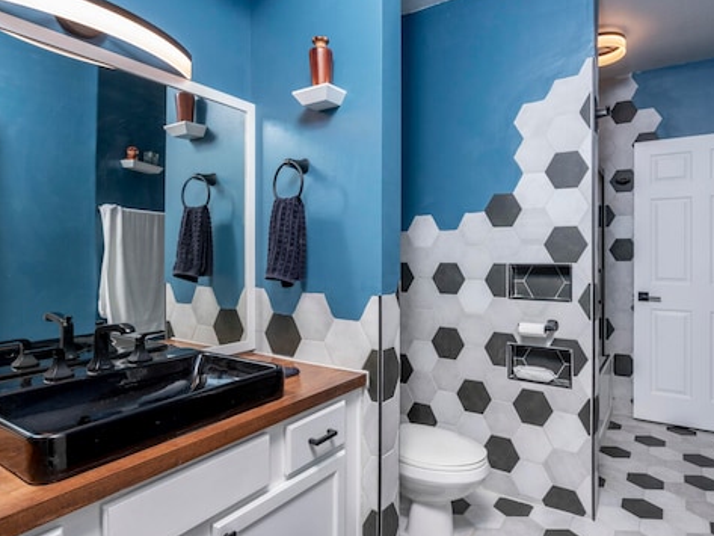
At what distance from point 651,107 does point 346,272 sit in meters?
2.95

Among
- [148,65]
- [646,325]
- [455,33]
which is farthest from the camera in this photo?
[646,325]

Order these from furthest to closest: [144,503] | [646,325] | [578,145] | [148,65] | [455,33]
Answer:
[646,325], [455,33], [578,145], [148,65], [144,503]

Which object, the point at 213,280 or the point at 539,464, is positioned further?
the point at 539,464

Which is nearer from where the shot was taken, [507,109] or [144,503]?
[144,503]

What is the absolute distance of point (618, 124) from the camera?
327 centimetres

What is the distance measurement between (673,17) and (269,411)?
9.97ft

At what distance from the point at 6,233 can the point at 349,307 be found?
38.4 inches

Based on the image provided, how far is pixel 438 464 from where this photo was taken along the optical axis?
1702 mm

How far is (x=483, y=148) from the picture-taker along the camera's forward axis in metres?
2.23

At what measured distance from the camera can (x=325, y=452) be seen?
1.33 meters

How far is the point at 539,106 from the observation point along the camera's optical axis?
81.0 inches

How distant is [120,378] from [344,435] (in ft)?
2.18

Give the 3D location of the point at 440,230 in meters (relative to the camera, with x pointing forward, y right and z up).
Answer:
(2.37, 0.45, 0.20)

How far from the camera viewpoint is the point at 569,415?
2007mm

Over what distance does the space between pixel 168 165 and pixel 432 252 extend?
4.41 ft

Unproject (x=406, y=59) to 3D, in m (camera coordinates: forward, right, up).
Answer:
(2.48, 0.28, 1.16)

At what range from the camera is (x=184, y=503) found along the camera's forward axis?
96 cm

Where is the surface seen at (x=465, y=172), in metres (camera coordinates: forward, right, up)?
(2.28, 0.56, 0.49)

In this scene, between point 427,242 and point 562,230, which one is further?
point 427,242

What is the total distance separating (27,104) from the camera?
1255mm

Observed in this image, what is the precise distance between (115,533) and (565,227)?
1.92 m

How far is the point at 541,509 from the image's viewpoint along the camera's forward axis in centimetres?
207
